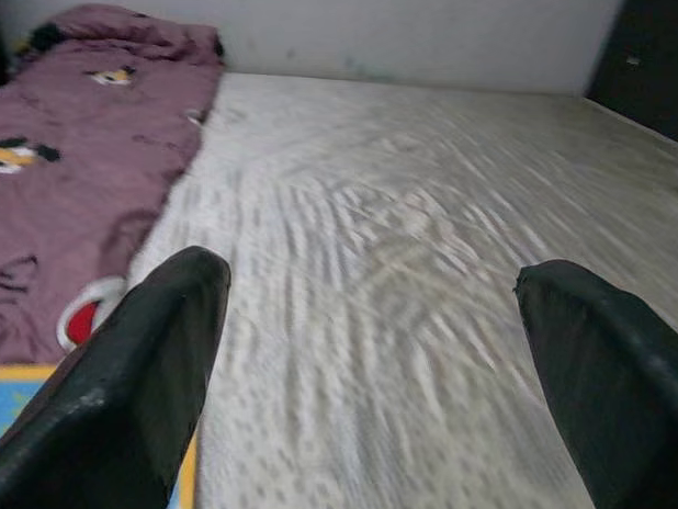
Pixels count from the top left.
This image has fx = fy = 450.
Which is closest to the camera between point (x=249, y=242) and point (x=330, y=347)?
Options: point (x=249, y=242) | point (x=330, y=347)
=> point (x=330, y=347)
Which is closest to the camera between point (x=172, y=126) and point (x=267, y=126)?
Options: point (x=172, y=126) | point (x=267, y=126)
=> point (x=172, y=126)
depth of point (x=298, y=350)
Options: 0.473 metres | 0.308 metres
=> 0.473 metres
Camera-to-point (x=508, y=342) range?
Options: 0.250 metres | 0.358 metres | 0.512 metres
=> 0.512 metres
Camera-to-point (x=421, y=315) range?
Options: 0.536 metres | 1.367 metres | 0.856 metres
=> 0.536 metres
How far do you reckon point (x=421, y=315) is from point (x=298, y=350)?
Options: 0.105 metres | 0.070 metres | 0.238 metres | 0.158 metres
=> 0.158 metres
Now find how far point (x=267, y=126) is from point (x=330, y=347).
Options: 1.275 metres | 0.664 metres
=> 0.664 metres
